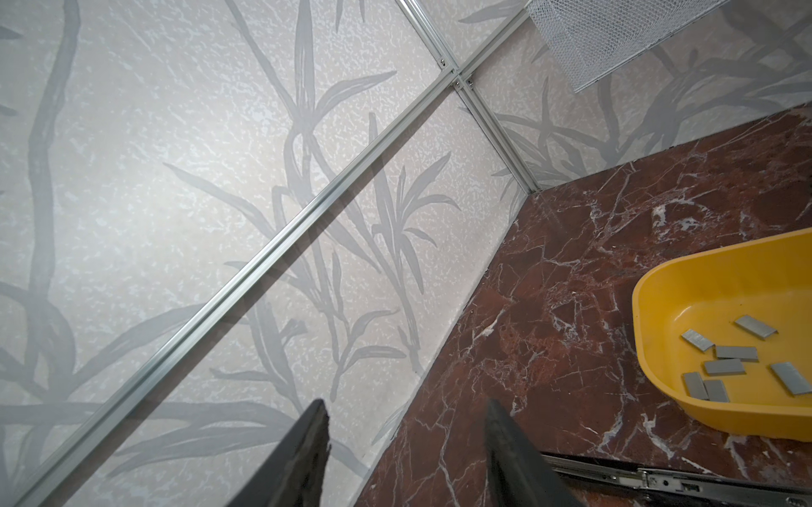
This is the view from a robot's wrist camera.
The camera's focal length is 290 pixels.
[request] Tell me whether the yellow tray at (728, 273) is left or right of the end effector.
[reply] right
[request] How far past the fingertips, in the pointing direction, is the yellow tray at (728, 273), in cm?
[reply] approx. 19.7 centimetres
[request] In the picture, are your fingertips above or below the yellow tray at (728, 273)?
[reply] below
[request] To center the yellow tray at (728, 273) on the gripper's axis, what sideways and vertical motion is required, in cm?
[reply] right by 35.0 centimetres, then down by 6.8 centimetres
